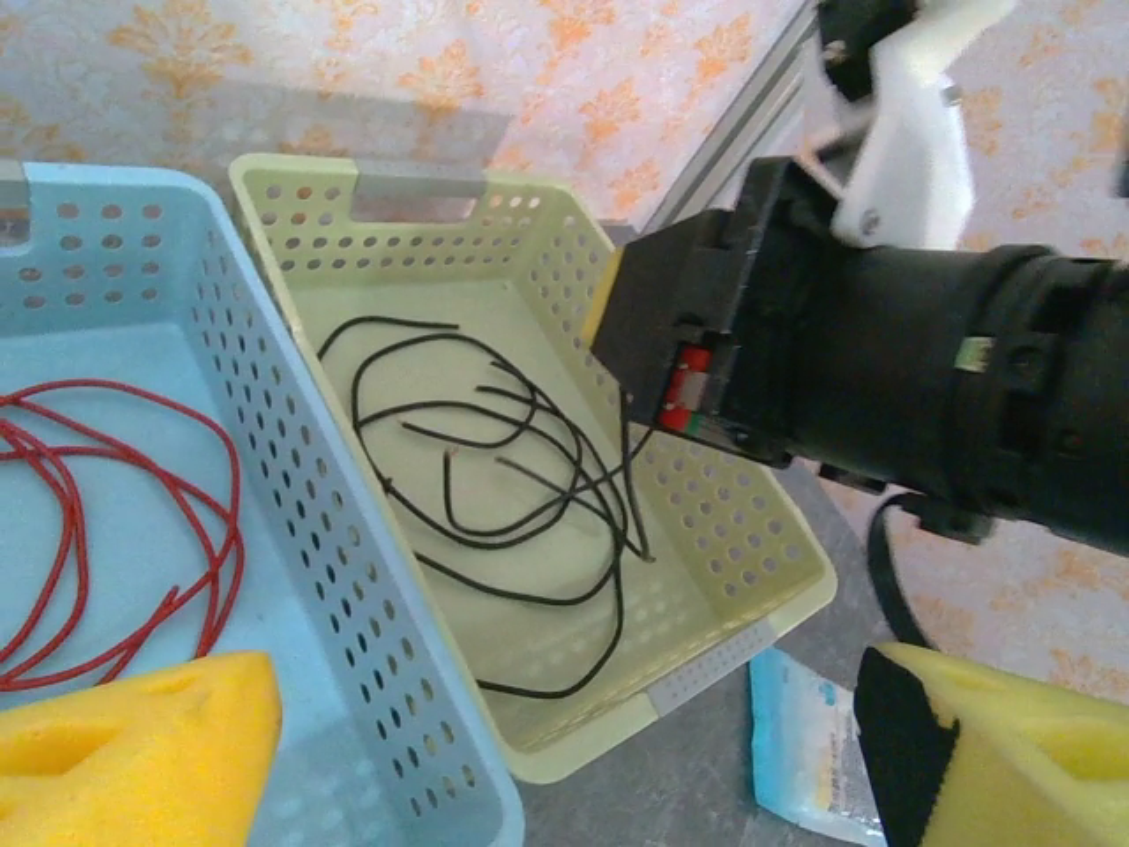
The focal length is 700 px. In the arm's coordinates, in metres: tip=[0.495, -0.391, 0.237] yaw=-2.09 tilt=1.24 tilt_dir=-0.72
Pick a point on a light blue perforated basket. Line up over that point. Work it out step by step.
Light blue perforated basket: at (302, 584)
Going straight down, the gripper lands: below the image
Gap right in the image ≈ -0.016 m
Gap up in the image ≈ 0.106 m
Image right, in the arm's axes = (cos(yaw), sin(yaw)) = (cos(-2.09), sin(-2.09)) = (-0.496, -0.868)
Image up, in the arm's axes = (-sin(yaw), cos(yaw)) = (0.868, -0.496)
Move = gap right · image right + gap up · image up = -0.016 · (-0.496, -0.868) + 0.106 · (0.868, -0.496) = (0.100, -0.039) m
Goal = tip + move = (0.495, -0.391) + (0.100, -0.039) = (0.595, -0.430) m
Distance to move = √(0.100² + (-0.039)²) = 0.107 m
Lined up already (within 0.02 m)? 0.107 ≥ 0.02, so no
